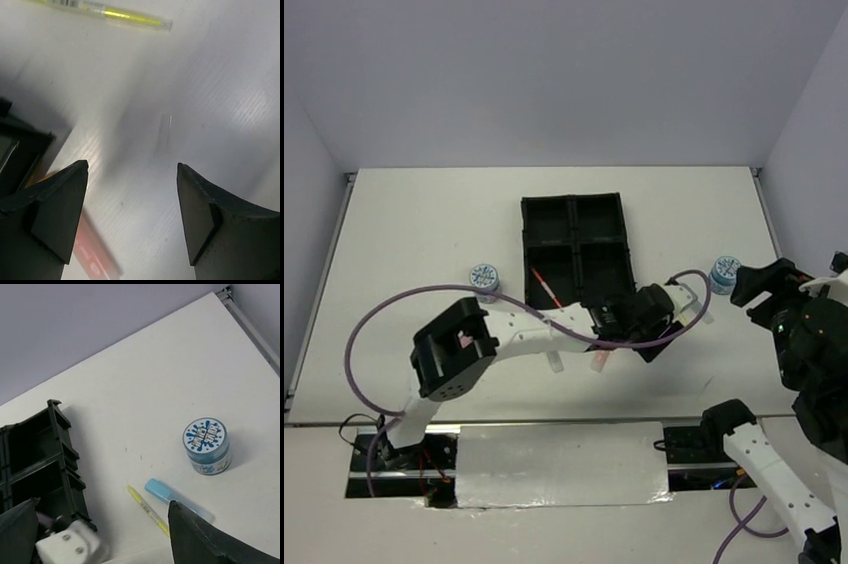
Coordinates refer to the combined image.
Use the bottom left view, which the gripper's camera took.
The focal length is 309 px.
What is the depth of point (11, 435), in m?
0.629
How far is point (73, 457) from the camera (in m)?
0.597
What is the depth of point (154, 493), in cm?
50.6
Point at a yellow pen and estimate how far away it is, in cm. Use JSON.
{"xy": [148, 511], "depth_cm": 50.2}
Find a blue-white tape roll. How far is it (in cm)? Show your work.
Position in the image: (207, 445)
Opposite edges: (199, 419), (216, 473)
Apparent span = √((216 - 199)² + (473 - 419)²) = 57 px
Physical span ≈ 8.8 cm
Distance = focal length · physical span / apparent span = 309 · 8.8 / 57 = 47.7 cm
